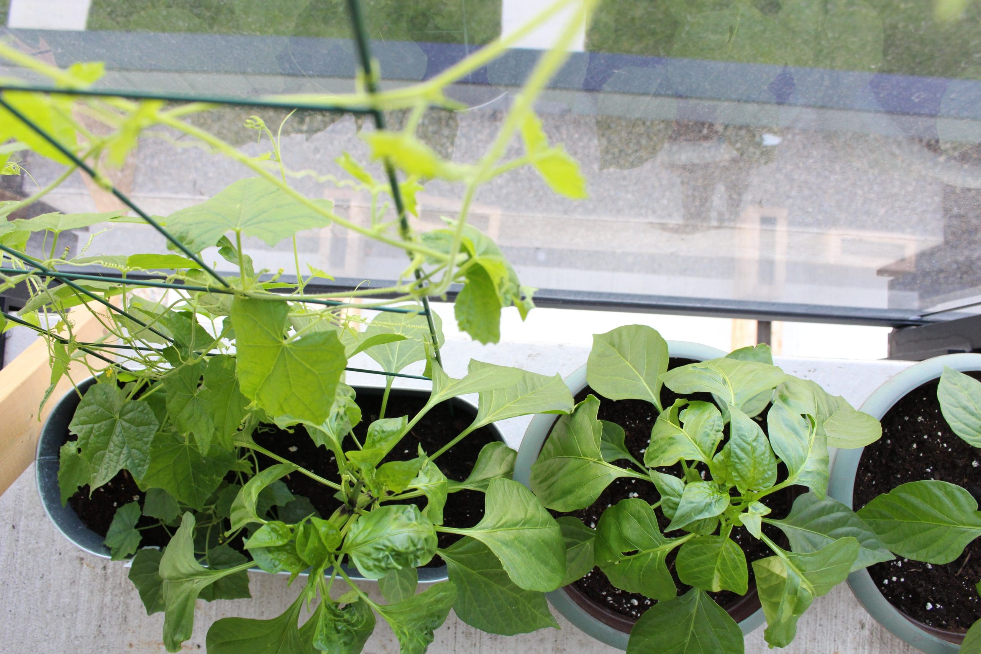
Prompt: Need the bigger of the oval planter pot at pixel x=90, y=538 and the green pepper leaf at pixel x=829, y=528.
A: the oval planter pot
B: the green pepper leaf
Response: A

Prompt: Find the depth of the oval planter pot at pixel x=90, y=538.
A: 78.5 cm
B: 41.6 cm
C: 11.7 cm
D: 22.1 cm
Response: A

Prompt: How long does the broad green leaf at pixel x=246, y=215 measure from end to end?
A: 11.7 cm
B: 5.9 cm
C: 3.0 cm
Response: A

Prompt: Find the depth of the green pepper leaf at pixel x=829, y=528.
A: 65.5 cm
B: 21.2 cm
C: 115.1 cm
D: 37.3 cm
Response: A

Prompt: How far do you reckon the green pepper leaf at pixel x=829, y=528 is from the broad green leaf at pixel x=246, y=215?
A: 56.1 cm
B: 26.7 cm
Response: A

